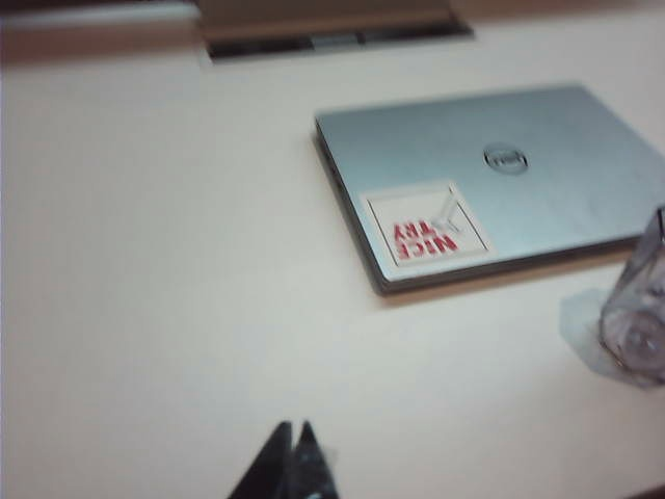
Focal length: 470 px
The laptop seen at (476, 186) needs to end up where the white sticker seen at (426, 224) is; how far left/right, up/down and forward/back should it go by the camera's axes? 5.1 centimetres left, 3.6 centimetres down and 3.4 centimetres back.
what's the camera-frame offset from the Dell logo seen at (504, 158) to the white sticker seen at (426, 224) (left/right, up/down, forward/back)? 8.6 centimetres left, 6.6 centimetres down and 6.4 centimetres back.
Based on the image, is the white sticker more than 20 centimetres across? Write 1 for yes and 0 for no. 0
